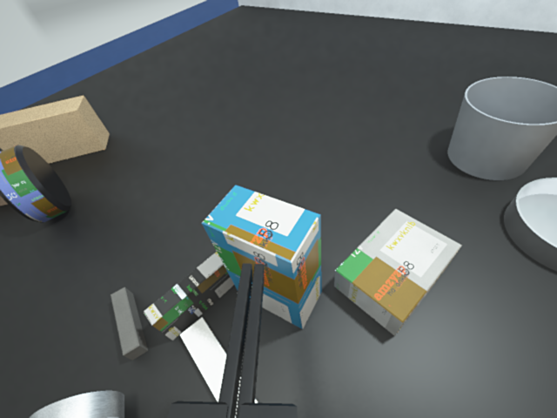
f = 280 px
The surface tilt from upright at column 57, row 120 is 0 deg.
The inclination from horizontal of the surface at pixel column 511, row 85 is 86 deg.
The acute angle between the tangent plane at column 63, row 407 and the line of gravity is 74 deg.
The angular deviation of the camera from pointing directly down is 41 deg.
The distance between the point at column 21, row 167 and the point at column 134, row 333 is 21 cm.
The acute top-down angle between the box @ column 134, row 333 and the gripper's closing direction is 57 deg.
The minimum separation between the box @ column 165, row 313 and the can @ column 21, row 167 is 19 cm.
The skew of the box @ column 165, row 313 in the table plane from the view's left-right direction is 45 deg.
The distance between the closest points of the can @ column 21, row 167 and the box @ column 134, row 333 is 14 cm.
